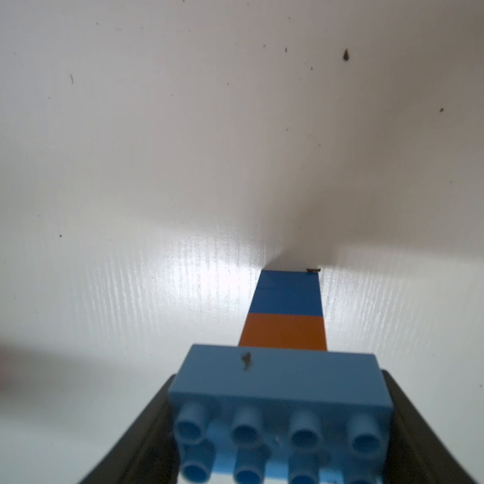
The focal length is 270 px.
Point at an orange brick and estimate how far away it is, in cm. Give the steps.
Position in the image: (287, 331)
Edges: (243, 329), (325, 333)
Size in the image = sqrt((325 - 243)^2 + (333 - 329)^2) = 82 px
Actual size: about 3.1 cm
Distance = focal length * actual size / size in the image = 270 * 3.1 / 82 = 10.2 cm
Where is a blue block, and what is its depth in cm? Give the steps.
Position in the image: (282, 414)
Edges: (173, 412), (390, 420)
Size in the image = sqrt((390 - 173)^2 + (420 - 412)^2) = 217 px
Actual size: about 5.9 cm
Distance = focal length * actual size / size in the image = 270 * 5.9 / 217 = 7.3 cm
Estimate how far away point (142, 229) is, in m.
0.145
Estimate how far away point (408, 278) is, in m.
0.143
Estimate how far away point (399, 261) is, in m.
0.141
